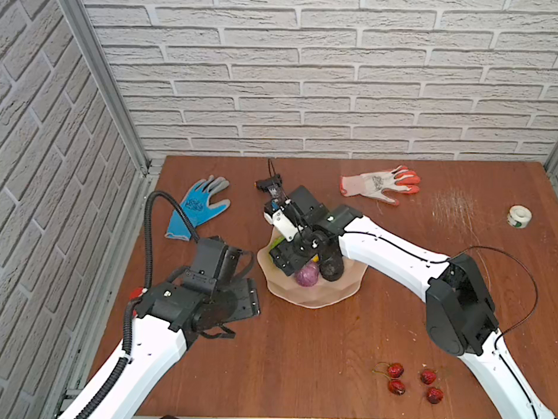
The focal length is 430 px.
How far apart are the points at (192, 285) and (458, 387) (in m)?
0.572
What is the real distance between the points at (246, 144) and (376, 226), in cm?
65.6
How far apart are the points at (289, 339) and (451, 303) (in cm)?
43.6
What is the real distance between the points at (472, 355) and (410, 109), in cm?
71.5
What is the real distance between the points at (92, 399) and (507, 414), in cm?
57.9
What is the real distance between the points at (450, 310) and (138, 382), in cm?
39.4
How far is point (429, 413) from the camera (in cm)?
82.1
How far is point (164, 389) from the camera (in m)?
0.841
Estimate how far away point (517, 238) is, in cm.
109.2
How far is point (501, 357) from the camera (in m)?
0.634
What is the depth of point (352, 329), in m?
0.932
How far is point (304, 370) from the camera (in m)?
0.872
